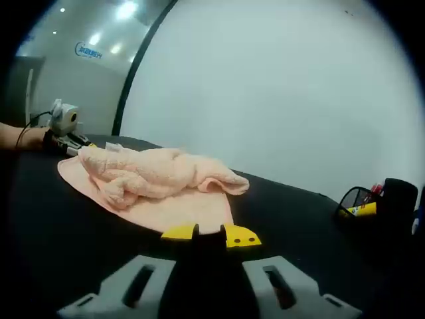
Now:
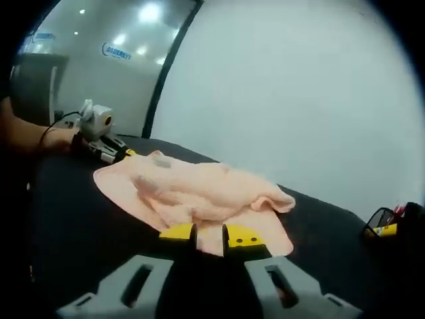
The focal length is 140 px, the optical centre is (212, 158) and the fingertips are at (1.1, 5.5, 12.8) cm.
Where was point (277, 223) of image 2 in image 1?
[223, 203]
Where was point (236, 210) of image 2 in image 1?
[178, 190]
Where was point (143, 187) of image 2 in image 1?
[90, 169]
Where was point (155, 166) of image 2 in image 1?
[104, 151]
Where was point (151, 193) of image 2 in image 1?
[95, 173]
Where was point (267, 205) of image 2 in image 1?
[216, 186]
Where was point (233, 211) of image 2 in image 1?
[173, 190]
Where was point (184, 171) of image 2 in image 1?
[129, 154]
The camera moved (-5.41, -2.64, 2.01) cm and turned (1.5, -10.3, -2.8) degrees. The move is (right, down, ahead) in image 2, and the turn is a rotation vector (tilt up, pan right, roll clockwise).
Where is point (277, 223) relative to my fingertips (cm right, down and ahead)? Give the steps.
Same point in image 1: (223, 203)
Lens distortion: too large to triangulate
Depth by eye: about 20.5 cm
Right of the camera: about 11.3 cm
Down from the camera: about 11.2 cm
From the fingertips = (right, down, depth) - fingertips = (11.3, 11.2, 20.5) - (1.1, 5.5, 12.8) = (10.2, 5.7, 7.7) cm
Would the fingertips close on that exact spot? no
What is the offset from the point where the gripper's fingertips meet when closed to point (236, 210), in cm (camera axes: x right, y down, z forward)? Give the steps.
Same point in image 1: (178, 190)
Lens distortion: too large to triangulate
Depth by eye: about 20.7 cm
Right of the camera: about 3.9 cm
Down from the camera: about 8.1 cm
From the fingertips = (right, down, depth) - fingertips = (3.9, 8.1, 20.7) - (1.1, 5.5, 12.8) = (2.8, 2.6, 7.9) cm
Would the fingertips close on that exact spot? no
